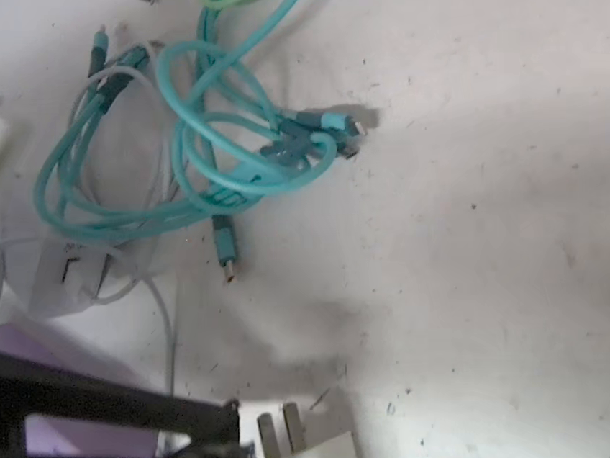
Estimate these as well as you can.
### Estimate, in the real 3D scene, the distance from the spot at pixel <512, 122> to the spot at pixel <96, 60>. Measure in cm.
24.1 centimeters

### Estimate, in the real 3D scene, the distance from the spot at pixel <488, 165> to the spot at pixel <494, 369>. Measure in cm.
6.4 centimeters

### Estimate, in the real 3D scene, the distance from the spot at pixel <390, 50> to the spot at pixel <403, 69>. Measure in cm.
1.1 centimeters

